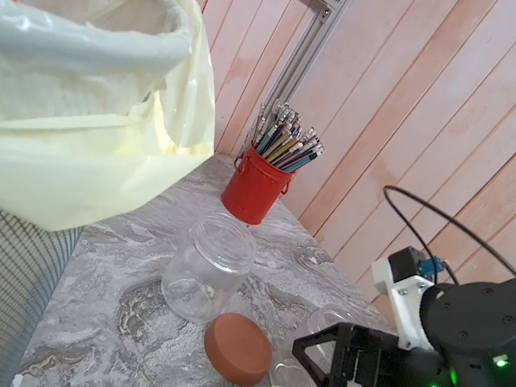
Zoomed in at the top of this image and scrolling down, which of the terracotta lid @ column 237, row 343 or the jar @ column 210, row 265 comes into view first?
The jar.

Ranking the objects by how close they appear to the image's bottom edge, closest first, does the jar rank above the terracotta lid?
No.

